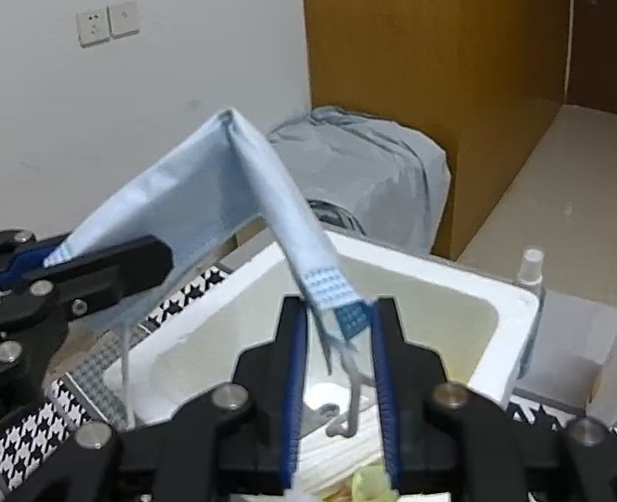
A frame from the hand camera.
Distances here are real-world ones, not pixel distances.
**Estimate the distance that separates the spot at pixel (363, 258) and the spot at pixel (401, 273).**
Just about 2.8 centimetres.

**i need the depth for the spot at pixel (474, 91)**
137.2 centimetres, roughly.

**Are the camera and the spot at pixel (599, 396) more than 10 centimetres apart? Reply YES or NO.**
YES

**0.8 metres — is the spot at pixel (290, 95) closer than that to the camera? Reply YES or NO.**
NO

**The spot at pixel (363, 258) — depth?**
About 28.5 centimetres.

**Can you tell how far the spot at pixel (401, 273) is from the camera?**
The spot at pixel (401, 273) sits about 26.9 centimetres away.

